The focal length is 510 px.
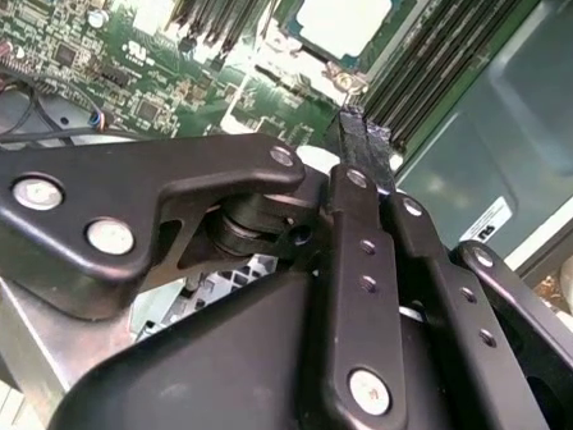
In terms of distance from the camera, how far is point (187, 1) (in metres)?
0.280

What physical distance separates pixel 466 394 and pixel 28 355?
0.202ft

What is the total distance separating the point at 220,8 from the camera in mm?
283

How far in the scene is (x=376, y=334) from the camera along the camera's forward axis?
0.073 m

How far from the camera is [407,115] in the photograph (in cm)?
31.3

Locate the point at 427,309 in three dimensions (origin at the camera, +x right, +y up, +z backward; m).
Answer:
(0.026, -0.017, -0.094)

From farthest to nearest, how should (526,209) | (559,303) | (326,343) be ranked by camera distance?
1. (559,303)
2. (526,209)
3. (326,343)

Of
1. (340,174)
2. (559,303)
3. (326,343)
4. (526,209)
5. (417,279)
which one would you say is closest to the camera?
(326,343)

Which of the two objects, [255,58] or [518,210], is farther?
[255,58]

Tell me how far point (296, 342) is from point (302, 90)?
256 mm

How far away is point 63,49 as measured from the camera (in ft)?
1.015

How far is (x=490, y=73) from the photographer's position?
28.8 cm

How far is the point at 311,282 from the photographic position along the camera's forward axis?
0.290ft

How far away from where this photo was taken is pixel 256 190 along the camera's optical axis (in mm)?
105

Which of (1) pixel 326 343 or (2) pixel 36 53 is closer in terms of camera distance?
(1) pixel 326 343

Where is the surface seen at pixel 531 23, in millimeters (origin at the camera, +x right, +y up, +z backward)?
(139, 108, -273)

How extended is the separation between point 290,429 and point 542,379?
0.204ft

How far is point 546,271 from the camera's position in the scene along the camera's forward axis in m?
0.190

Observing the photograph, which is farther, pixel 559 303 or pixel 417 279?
pixel 559 303

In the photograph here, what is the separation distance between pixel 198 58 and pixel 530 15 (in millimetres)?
190

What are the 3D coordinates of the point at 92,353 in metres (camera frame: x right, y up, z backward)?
(-0.026, -0.019, -0.071)

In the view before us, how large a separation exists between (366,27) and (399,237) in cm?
20.1

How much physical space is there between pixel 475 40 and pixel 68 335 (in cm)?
27.9
